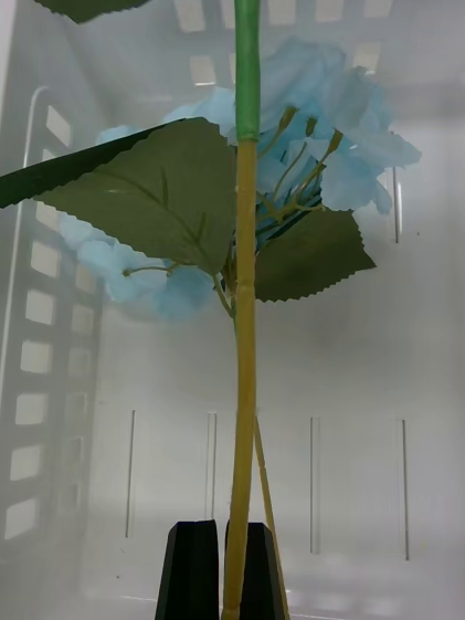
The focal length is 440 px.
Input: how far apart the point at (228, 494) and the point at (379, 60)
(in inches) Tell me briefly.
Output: Estimated: 10.7 inches.
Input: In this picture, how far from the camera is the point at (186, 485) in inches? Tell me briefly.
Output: Depth: 9.9 inches.
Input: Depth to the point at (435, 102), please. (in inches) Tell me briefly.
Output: I'd say 10.9 inches.
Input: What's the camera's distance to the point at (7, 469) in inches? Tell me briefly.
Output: Somewhere near 8.0 inches.
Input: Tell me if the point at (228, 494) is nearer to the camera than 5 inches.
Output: No
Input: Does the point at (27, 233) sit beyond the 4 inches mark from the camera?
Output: Yes
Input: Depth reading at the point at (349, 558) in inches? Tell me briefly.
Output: Roughly 9.3 inches from the viewpoint.
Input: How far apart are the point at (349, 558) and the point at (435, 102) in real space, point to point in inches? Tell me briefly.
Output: They're about 11.0 inches apart.
